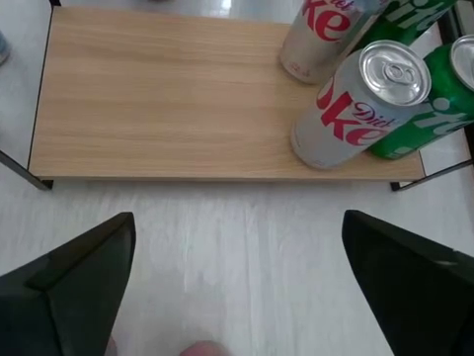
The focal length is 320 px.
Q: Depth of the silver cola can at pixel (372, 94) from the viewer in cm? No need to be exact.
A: 22 centimeters
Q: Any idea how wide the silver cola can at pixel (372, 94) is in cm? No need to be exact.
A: 6 centimeters
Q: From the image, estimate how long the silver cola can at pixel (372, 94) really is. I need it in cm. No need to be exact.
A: 12 centimeters
